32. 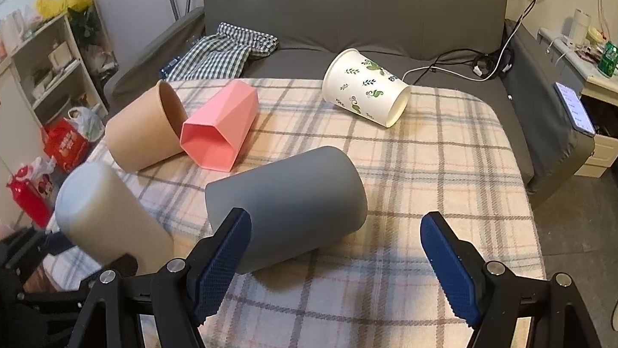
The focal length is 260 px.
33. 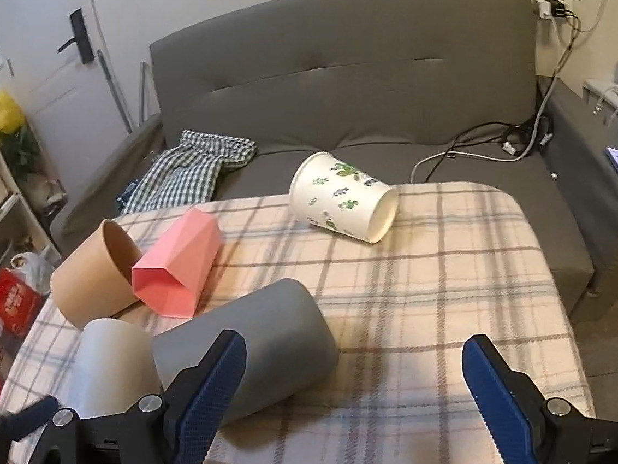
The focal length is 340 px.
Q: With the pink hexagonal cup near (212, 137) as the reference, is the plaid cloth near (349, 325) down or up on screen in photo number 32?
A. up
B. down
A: B. down
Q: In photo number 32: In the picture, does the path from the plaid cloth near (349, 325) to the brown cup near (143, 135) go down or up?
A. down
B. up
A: B. up
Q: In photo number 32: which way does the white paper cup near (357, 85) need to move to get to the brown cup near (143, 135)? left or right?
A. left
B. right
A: A. left
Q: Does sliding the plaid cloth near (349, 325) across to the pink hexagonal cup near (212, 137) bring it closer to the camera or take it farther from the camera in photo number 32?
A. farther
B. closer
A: A. farther
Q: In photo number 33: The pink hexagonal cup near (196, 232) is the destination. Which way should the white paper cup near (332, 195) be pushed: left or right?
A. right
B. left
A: B. left
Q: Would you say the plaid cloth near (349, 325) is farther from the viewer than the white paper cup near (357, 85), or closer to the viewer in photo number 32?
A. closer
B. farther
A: A. closer
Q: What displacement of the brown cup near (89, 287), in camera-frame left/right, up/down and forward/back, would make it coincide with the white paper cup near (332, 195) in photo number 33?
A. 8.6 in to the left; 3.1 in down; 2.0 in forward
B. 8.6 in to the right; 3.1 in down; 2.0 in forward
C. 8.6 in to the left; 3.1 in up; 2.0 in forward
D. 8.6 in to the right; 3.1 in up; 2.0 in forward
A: D. 8.6 in to the right; 3.1 in up; 2.0 in forward
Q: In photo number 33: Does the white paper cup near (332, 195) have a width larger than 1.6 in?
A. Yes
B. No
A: A. Yes
